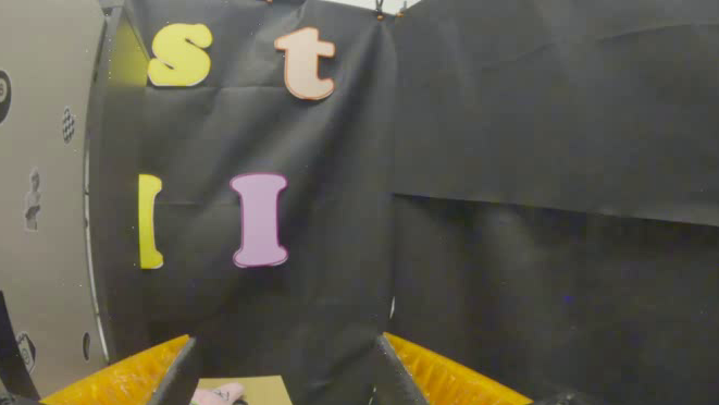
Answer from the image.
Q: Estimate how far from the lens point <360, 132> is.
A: 103.5 cm from the camera.
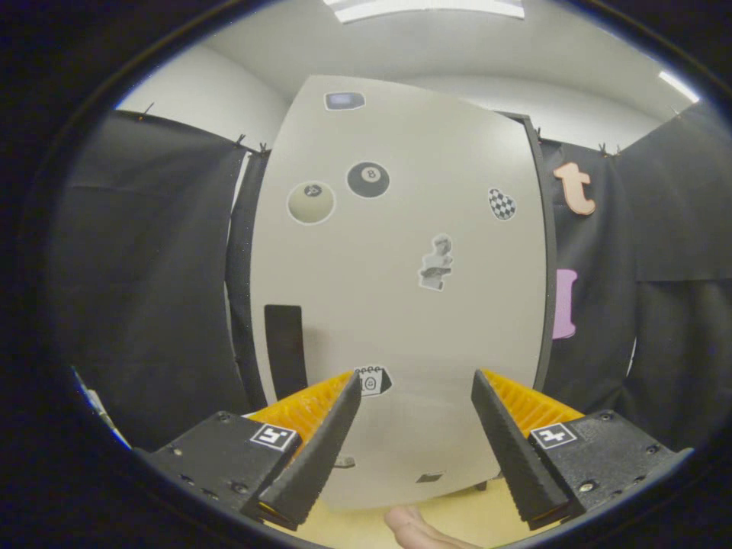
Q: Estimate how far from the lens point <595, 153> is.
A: 59.1 cm from the camera.
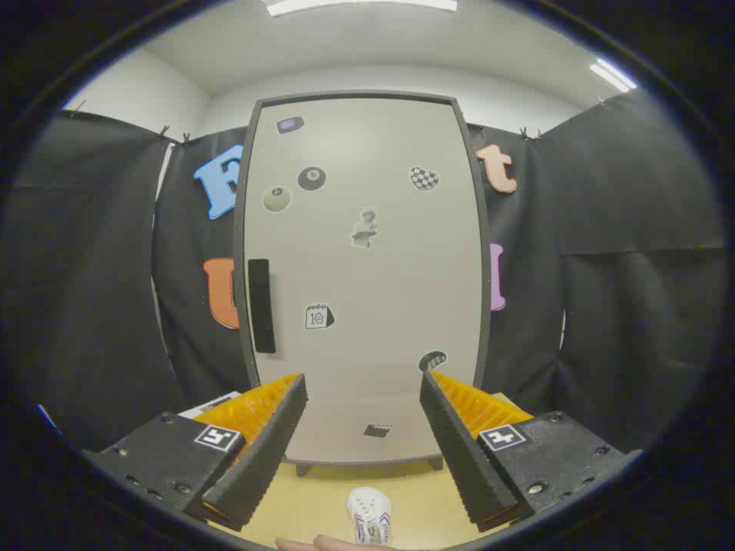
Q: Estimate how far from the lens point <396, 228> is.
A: 35.6 cm from the camera.
